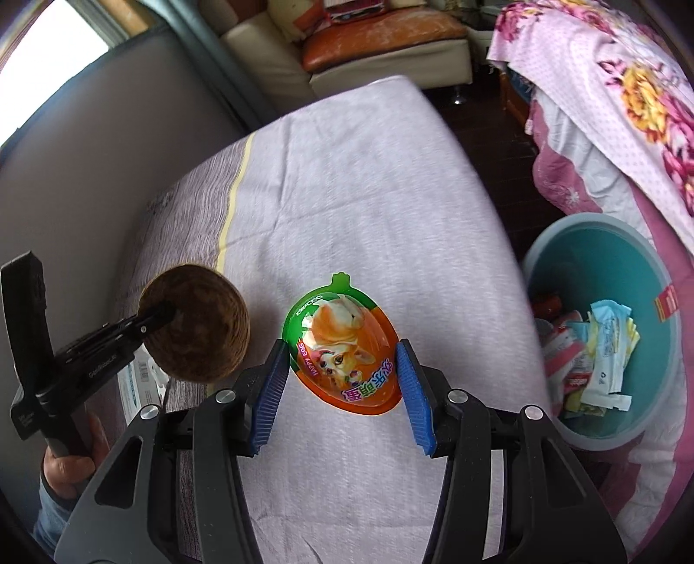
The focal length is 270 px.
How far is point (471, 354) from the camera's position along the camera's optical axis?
0.477 ft

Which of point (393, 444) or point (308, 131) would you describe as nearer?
point (393, 444)

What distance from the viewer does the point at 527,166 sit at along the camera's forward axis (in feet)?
2.317

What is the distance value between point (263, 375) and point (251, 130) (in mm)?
1144

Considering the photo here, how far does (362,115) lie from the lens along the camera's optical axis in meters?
0.279

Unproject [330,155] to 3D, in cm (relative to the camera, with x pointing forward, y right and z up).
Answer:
(26.6, -1.3, 13.4)

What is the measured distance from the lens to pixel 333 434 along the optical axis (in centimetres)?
15.4

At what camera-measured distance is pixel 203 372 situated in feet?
0.634

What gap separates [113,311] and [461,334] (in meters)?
0.532

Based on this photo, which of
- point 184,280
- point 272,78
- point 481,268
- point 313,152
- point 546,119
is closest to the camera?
point 481,268

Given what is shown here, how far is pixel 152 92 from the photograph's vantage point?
1.685ft

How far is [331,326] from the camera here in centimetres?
11.3

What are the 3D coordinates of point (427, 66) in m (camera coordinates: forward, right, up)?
(0.720, 0.314, 0.795)

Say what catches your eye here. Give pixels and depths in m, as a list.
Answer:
- egg-shaped toy pack (343,347): 0.110 m

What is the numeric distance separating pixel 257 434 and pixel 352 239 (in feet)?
0.544

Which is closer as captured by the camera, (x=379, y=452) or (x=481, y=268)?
(x=379, y=452)

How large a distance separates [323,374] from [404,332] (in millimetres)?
74

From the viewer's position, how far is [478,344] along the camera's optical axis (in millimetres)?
146
